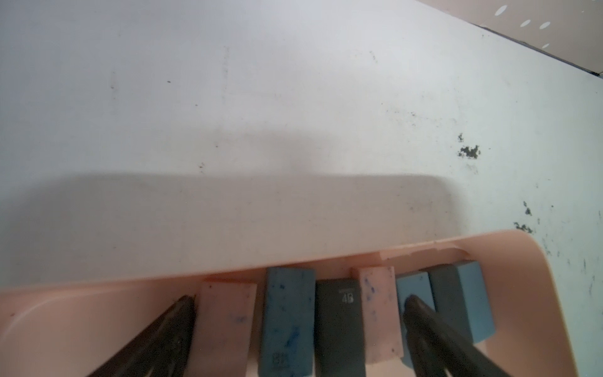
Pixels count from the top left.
Operator: Test item: indicate whether the storage box at pixel (65, 326) is located left or right of the gripper.
Robot: Left
